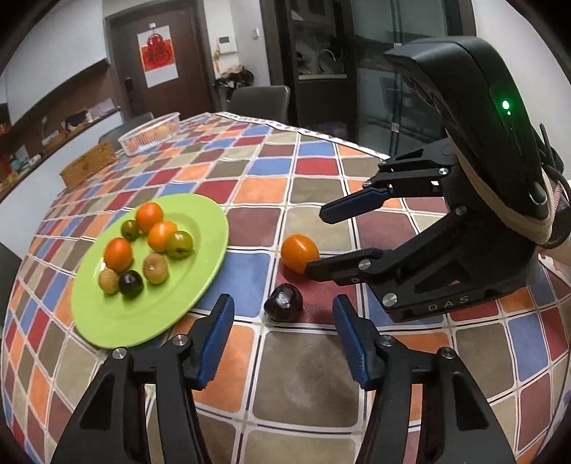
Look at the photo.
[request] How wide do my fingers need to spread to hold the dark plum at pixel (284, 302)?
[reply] about 2.7 centimetres
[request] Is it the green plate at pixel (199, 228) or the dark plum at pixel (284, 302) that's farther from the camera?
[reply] the green plate
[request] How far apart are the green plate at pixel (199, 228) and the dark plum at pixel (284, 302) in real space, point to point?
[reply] about 13.7 centimetres
